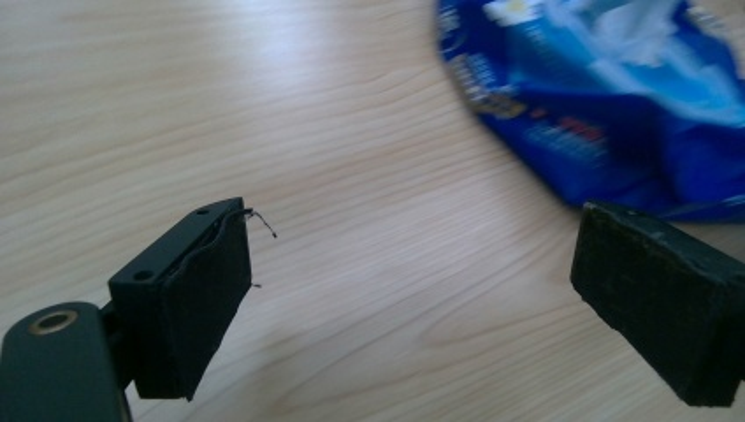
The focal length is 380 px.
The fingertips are 37 mm off the table.
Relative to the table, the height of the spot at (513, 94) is 21 mm.
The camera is 131 mm above the table.
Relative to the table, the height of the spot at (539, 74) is 26 mm.
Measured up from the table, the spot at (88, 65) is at 0 mm.
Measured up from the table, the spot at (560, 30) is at 37 mm.
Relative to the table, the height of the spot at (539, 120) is 18 mm.
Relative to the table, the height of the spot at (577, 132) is 23 mm.
